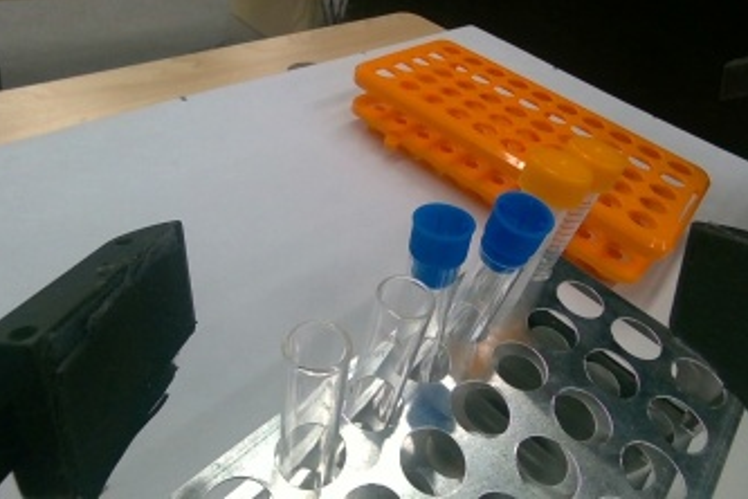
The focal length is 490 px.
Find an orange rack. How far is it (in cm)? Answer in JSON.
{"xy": [457, 111], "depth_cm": 34.3}
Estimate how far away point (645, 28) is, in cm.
99.8
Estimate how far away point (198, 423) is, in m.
0.201
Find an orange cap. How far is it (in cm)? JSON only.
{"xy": [555, 178], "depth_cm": 14.8}
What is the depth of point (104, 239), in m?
0.262
